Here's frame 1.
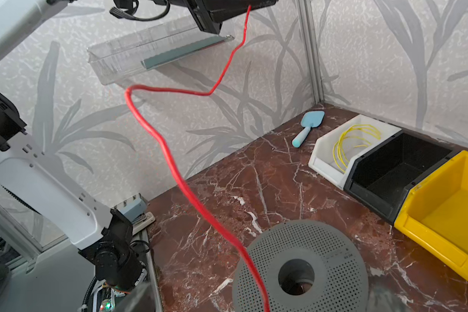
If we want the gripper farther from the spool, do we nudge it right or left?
Left.
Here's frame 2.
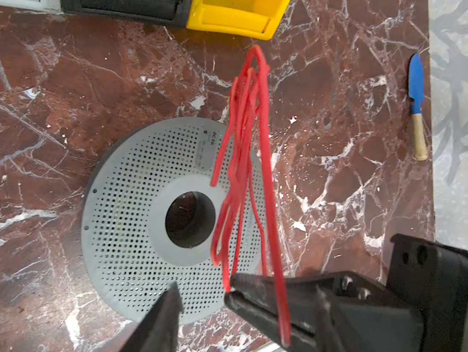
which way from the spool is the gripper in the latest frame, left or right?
Right.
